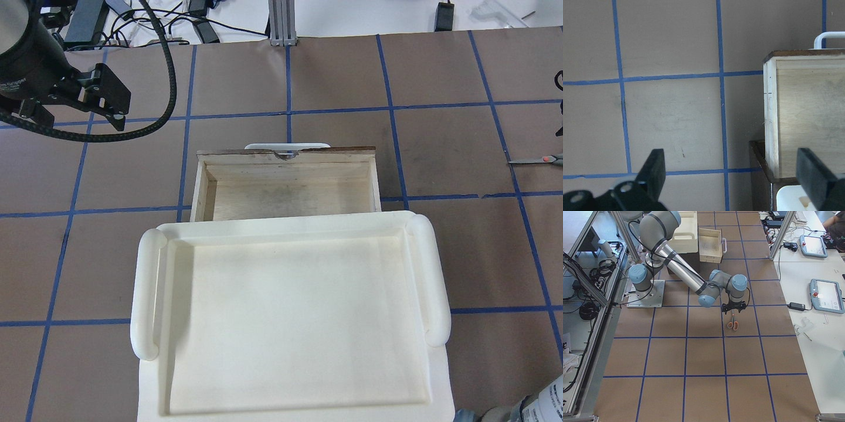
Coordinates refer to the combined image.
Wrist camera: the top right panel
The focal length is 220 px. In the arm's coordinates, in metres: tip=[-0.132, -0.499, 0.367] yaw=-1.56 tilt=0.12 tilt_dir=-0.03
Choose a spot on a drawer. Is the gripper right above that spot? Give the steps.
Drawer: at (810, 117)
Spot straight below the gripper: (722, 99)
Error right in the picture ≈ 0.159 m
Error up in the picture ≈ -0.022 m
Picture right, in the arm's axes = (cos(yaw), sin(yaw)) = (cos(-1.56), sin(-1.56)) = (0.011, -1.000)
Picture up, in the arm's axes = (-sin(yaw), cos(yaw)) = (1.000, 0.011)
Move = error right × picture right + error up × picture up = 0.159 × (0.011, -1.000) + (-0.022) × (1.000, 0.011) = (-0.020, -0.159) m
New position = tip + move = (-0.132, -0.499) + (-0.020, -0.159) = (-0.152, -0.658) m
Distance to move = √((-0.020)² + (-0.159)²) = 0.160 m
Lined up (within 0.02 m)? 0.160 ≥ 0.02, so no
